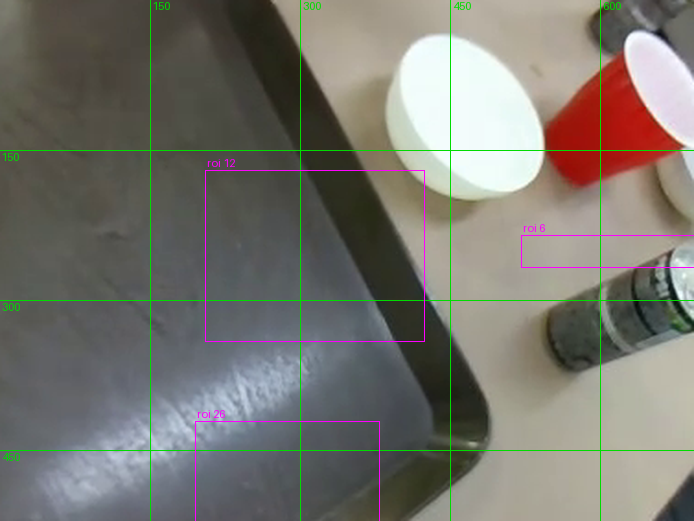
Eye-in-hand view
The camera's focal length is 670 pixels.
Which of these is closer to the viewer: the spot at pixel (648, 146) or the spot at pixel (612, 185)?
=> spot at pixel (648, 146)
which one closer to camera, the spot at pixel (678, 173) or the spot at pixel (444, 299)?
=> spot at pixel (444, 299)
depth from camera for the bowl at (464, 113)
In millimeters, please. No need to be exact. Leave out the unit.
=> 404
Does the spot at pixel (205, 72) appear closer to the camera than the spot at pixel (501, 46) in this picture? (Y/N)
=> Y
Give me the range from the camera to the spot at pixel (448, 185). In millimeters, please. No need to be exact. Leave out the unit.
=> 395
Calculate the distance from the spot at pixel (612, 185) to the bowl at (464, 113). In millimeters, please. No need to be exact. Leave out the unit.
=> 210
